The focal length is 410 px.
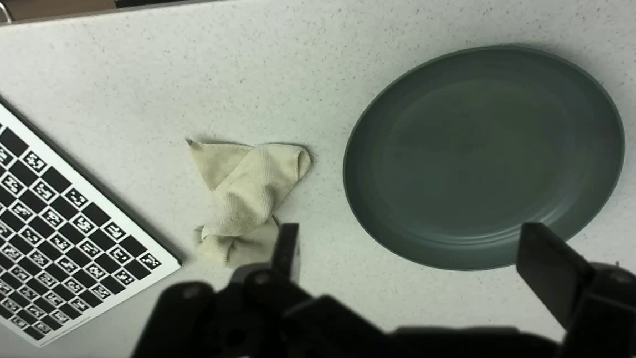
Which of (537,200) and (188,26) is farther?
(537,200)

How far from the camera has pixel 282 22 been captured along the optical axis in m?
0.367

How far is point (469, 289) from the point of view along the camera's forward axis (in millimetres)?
515

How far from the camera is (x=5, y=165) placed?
19.77 inches

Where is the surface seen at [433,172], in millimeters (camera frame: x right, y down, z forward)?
(121, -7, 423)

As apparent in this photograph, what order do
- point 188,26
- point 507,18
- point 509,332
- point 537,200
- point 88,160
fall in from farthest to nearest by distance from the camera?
1. point 88,160
2. point 537,200
3. point 188,26
4. point 507,18
5. point 509,332

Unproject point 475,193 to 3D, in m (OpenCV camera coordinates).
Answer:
(0.168, 0.015, 0.429)

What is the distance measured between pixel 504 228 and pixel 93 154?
479mm

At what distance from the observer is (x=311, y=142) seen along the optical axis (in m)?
0.431

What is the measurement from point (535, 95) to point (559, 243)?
0.273 m

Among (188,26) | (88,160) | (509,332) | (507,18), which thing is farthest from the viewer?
(88,160)

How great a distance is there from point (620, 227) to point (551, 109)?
174mm

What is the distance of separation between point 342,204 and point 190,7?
0.832 ft

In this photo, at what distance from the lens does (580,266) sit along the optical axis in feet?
0.405

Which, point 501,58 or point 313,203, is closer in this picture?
point 501,58

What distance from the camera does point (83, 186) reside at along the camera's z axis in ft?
1.644

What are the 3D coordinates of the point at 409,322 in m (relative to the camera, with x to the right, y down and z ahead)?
(0.130, 0.203, 0.568)

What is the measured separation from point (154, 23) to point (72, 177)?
0.229m

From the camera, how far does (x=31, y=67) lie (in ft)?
1.417

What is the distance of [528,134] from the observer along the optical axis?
38.5 centimetres

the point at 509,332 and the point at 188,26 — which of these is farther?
the point at 188,26

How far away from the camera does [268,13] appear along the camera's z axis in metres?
0.365

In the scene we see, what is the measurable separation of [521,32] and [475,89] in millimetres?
57
